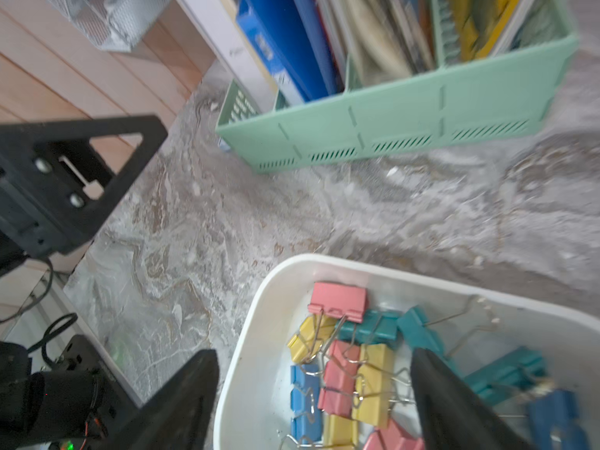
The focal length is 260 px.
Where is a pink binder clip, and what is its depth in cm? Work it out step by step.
Location: (337, 300)
Edges: (311, 295), (366, 306)
Size in the image = √((366 − 311)² + (306 − 295)²) = 56 px
Physical size ≈ 4.9 cm
Distance from the camera = focal length × physical size ÷ size in the image = 260 × 4.9 ÷ 56 = 22.8 cm
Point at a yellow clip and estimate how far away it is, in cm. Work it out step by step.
Location: (373, 386)
Edges: (355, 382), (392, 387)
Size in the image = √((392 − 355)² + (387 − 382)²) = 37 px
Physical size ≈ 2.8 cm
Distance from the camera = focal length × physical size ÷ size in the image = 260 × 2.8 ÷ 37 = 19.7 cm
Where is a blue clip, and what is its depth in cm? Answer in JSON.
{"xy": [554, 410], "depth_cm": 15.7}
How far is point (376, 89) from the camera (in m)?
0.23
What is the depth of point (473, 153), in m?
0.26
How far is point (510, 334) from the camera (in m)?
0.19
